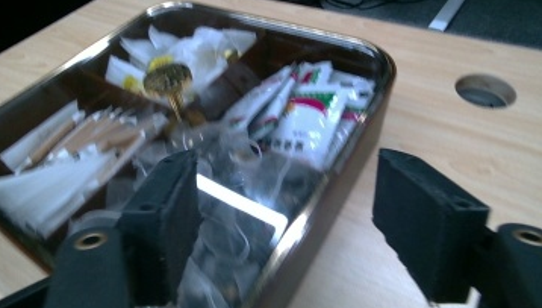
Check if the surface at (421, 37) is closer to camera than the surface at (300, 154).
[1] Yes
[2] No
2
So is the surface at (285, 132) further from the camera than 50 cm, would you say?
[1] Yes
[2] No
2
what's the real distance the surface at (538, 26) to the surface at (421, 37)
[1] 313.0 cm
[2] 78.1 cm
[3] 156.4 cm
3
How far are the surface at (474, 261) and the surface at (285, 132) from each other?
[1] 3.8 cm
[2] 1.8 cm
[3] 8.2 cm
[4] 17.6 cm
4
